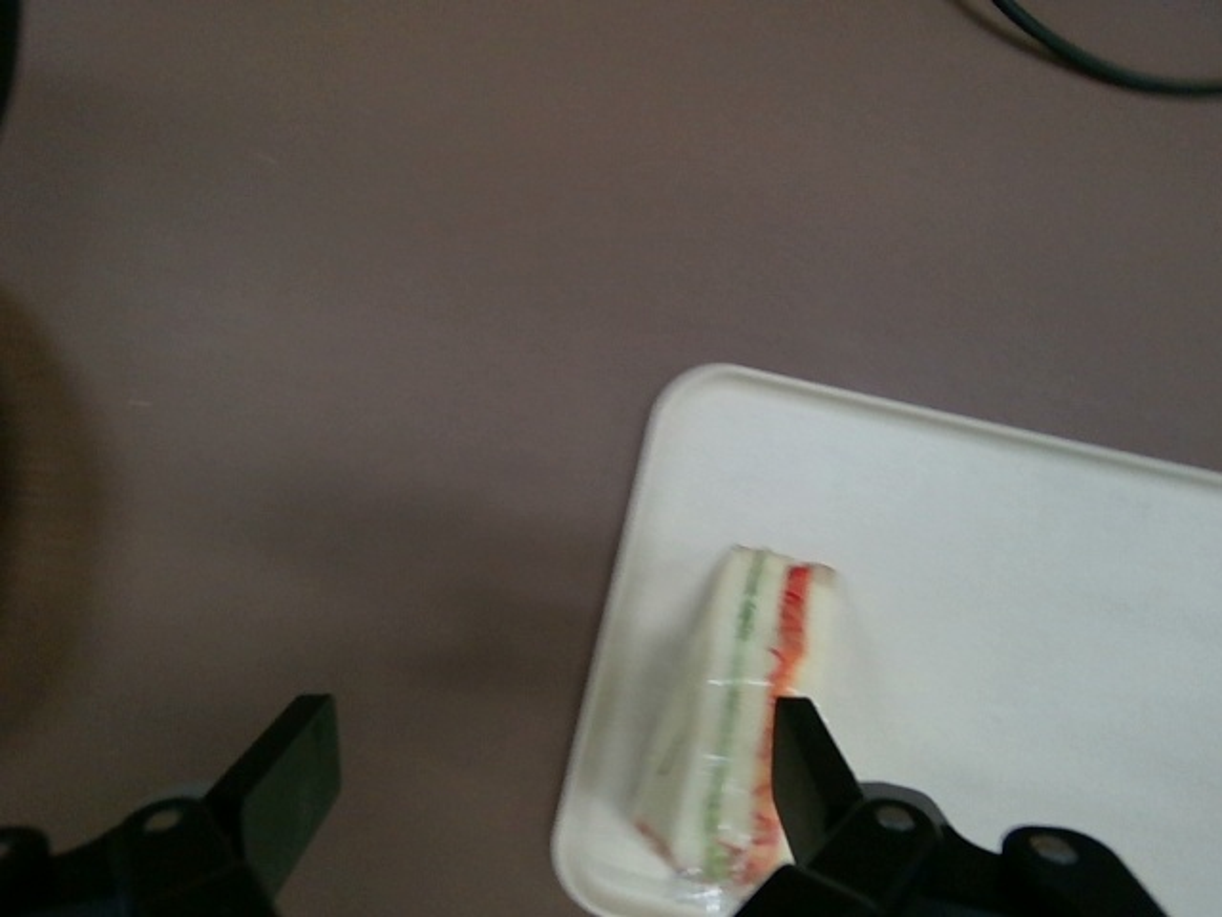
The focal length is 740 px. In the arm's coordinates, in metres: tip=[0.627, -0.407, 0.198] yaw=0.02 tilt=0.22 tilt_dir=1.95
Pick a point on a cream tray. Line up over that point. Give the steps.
Cream tray: at (1032, 574)
Spot straight below the gripper: (621, 594)
Offset right in the picture ≈ 0.191 m
Offset up in the picture ≈ 0.009 m
Picture right, in the arm's axes = (cos(yaw), sin(yaw)) = (cos(0.02), sin(0.02)) = (1.000, 0.020)
Picture up, in the arm's axes = (-sin(yaw), cos(yaw)) = (-0.020, 1.000)
Move = offset right * picture right + offset up * picture up = 0.191 * (1.000, 0.020) + 0.009 * (-0.020, 1.000) = (0.191, 0.013) m
New position = tip + move = (0.627, -0.407) + (0.191, 0.013) = (0.818, -0.394) m
Distance to move = sqrt(0.191^2 + 0.013^2) = 0.191 m
Already lined up (within 0.02 m)? 0.191 >= 0.02, so no
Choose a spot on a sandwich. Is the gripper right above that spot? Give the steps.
Sandwich: at (747, 717)
Spot straight below the gripper: (621, 594)
Offset right in the picture ≈ 0.052 m
Offset up in the picture ≈ -0.039 m
Picture right, in the arm's axes = (cos(yaw), sin(yaw)) = (cos(0.02), sin(0.02)) = (1.000, 0.020)
Picture up, in the arm's axes = (-sin(yaw), cos(yaw)) = (-0.020, 1.000)
Move = offset right * picture right + offset up * picture up = 0.052 * (1.000, 0.020) + (-0.039) * (-0.020, 1.000) = (0.053, -0.038) m
New position = tip + move = (0.627, -0.407) + (0.053, -0.038) = (0.680, -0.445) m
Distance to move = sqrt(0.053^2 + (-0.038)^2) = 0.065 m
Lined up (within 0.02 m)? 0.065 >= 0.02, so no
